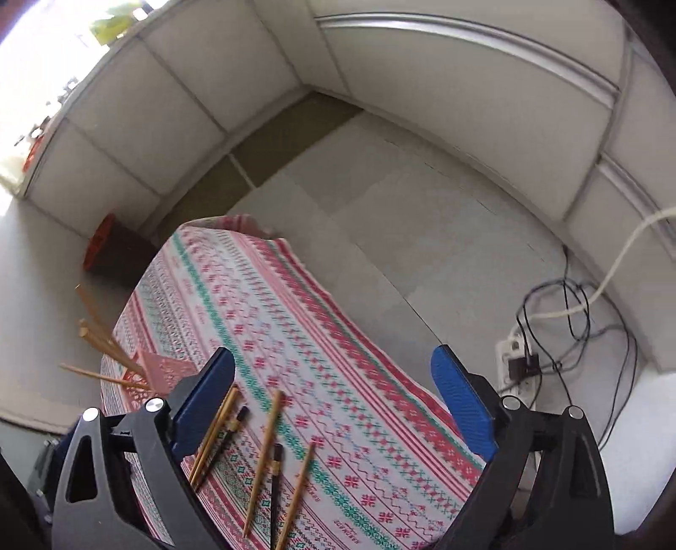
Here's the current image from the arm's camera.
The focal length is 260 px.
Pick the farther one: pixel (159, 395) or pixel (188, 104).
A) pixel (159, 395)
B) pixel (188, 104)
B) pixel (188, 104)
Tell me how far into the scene pixel (427, 306) sits, measured from the camera.
A) 1092mm
B) 499mm
C) 228mm
D) 104mm
B) 499mm
Say how much deeper pixel (492, 239) sits than pixel (284, 364).
A) 127mm
B) 213mm
B) 213mm
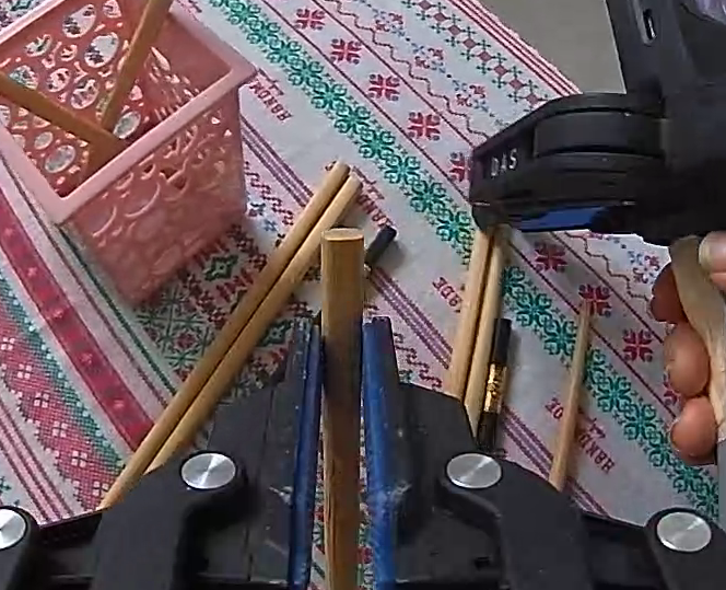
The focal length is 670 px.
Pick the farther one: pixel (443, 23) or pixel (264, 371).
A) pixel (264, 371)
B) pixel (443, 23)
B) pixel (443, 23)
Tell me how far into the scene pixel (378, 236) sits, measured from the camera.
A) 432mm
B) 649mm
C) 288mm
C) 288mm
Say how much deeper pixel (287, 79) sits than pixel (74, 567).
A) 148mm
B) 239mm
B) 239mm
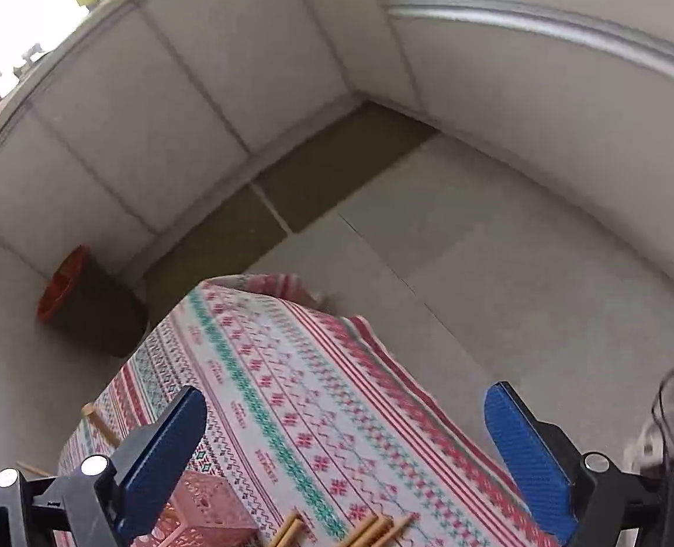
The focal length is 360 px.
Pick the farther one: pixel (377, 346) or pixel (92, 335).
A) pixel (377, 346)
B) pixel (92, 335)
B) pixel (92, 335)
Tell me how far into the scene pixel (258, 340) sits, measured from the camera.
A) 584mm
B) 287mm
C) 409mm
C) 409mm
Say how much deeper pixel (460, 225) sits than pixel (327, 429).
A) 188mm
B) 397mm
B) 397mm
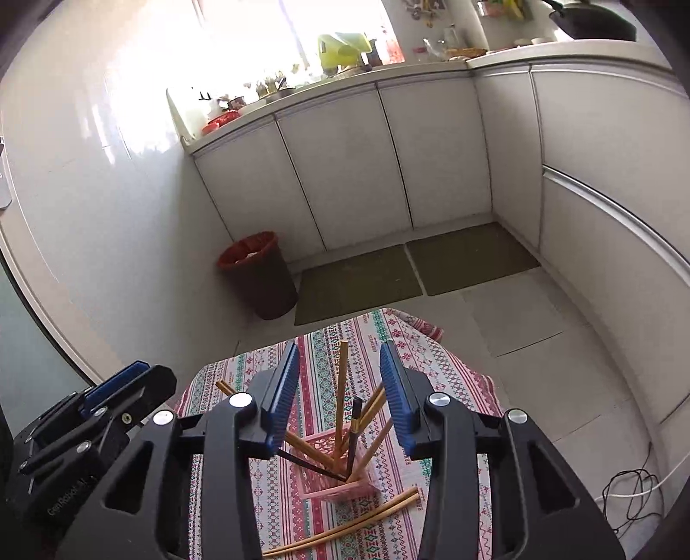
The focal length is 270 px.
Pick the farther one: pixel (520, 421) or pixel (253, 495).
A) pixel (520, 421)
B) pixel (253, 495)
B) pixel (253, 495)
Tell me how far into the scene pixel (327, 184) sits, measured from the camera.
A) 1889mm
B) 1008mm
B) 1008mm
Say how much deeper pixel (349, 196) sits than pixel (415, 100).
A) 115mm
B) 247mm
B) 247mm
